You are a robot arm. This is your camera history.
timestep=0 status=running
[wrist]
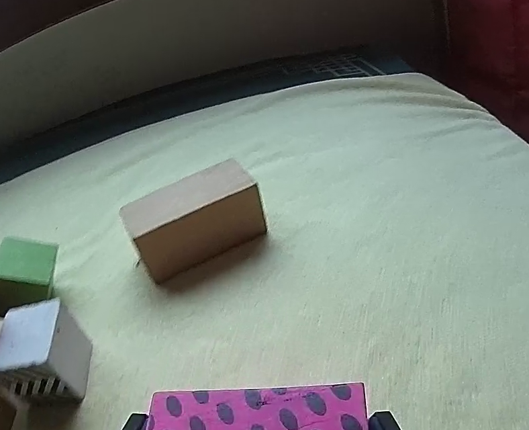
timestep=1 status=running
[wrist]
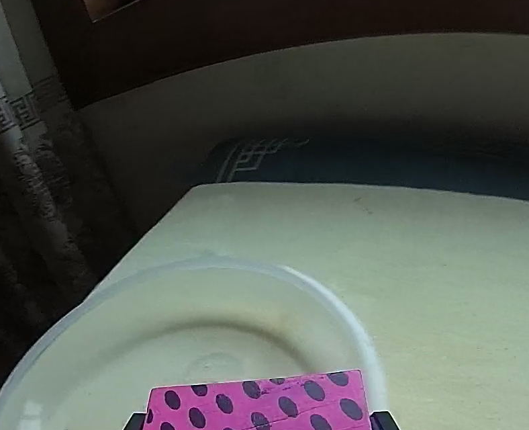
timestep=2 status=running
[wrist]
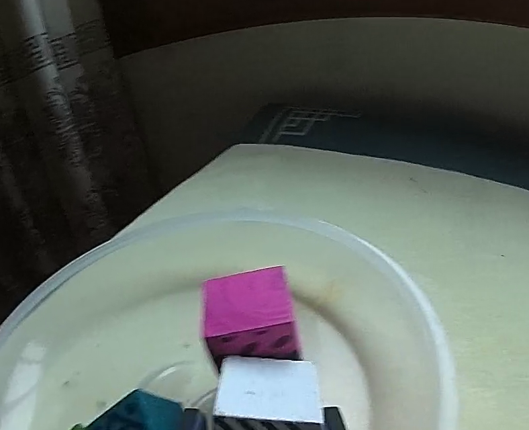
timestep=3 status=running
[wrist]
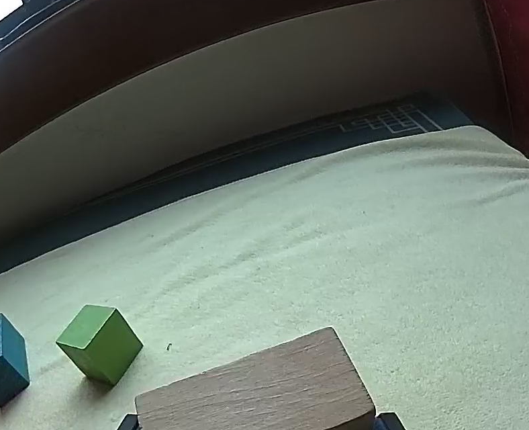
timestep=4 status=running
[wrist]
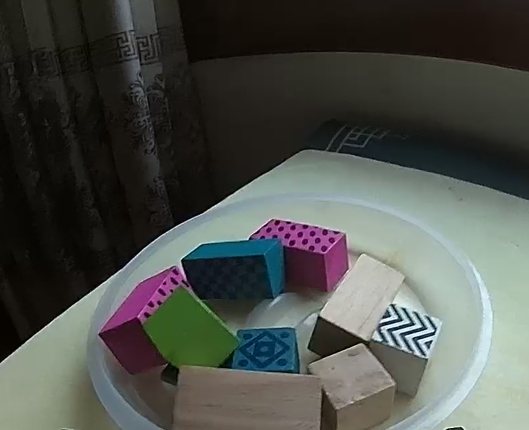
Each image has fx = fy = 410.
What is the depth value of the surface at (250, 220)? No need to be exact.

31 centimeters

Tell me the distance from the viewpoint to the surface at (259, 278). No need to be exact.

23 centimeters

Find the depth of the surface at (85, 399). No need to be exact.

18 centimeters

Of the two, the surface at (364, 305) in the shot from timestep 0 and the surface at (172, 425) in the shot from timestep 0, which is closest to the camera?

The surface at (172, 425) in the shot from timestep 0

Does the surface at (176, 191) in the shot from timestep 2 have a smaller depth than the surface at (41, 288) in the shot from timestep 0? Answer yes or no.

No

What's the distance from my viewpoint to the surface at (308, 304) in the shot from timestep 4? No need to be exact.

23 centimeters

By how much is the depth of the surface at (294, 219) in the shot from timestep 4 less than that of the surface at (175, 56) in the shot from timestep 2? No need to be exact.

19 centimeters

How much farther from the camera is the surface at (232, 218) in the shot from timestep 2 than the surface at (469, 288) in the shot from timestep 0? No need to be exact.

10 centimeters

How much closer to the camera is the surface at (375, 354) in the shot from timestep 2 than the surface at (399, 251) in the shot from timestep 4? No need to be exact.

10 centimeters

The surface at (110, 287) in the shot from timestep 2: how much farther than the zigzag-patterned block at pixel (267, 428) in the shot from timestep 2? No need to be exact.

13 centimeters

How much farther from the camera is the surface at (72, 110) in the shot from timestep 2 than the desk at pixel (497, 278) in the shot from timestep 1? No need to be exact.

24 centimeters

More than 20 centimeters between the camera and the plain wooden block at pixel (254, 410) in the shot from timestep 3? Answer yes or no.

No

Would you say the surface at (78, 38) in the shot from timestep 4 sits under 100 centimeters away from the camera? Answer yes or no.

Yes

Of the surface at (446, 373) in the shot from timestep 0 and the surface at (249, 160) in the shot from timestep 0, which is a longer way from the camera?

The surface at (249, 160) in the shot from timestep 0

